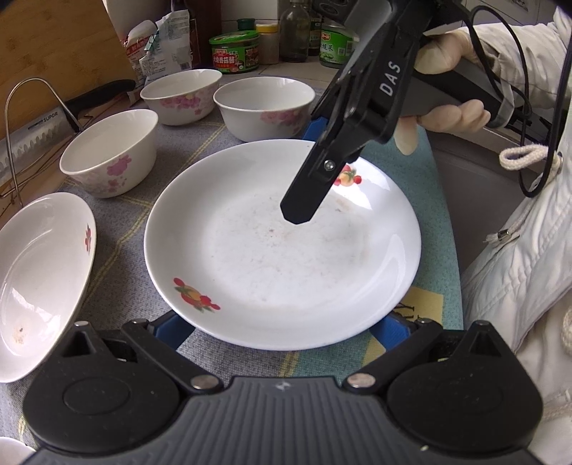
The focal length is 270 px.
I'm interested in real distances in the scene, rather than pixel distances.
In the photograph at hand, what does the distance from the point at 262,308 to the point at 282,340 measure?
1.48 inches

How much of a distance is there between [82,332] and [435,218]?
0.866 ft

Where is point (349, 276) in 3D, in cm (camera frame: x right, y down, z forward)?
(4.2, 2.2, 16.2)

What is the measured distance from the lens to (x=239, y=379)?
6.0cm

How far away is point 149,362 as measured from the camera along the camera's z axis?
2.71 inches

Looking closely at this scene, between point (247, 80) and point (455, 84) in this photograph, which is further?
point (247, 80)

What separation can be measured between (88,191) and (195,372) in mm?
220

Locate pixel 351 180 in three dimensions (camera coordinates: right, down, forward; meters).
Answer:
(0.052, -0.045, 0.194)

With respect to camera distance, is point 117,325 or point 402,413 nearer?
point 402,413

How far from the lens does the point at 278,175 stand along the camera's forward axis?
0.695 feet

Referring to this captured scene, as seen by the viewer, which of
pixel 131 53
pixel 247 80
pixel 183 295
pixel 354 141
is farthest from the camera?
pixel 131 53

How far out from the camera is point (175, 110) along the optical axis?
0.271m

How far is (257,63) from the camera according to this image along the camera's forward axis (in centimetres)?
45.7

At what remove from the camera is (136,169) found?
0.206 m

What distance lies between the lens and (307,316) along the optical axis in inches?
5.63

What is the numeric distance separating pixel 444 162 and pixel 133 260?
63.2cm

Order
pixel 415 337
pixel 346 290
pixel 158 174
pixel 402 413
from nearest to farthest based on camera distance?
pixel 402 413, pixel 415 337, pixel 346 290, pixel 158 174

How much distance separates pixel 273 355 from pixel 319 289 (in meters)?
0.047

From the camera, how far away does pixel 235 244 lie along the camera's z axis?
0.585 ft

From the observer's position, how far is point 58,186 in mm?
236

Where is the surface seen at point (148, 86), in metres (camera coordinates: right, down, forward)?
(-0.183, -0.210, 0.285)

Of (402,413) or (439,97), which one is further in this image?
(439,97)

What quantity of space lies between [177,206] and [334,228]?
0.361 ft
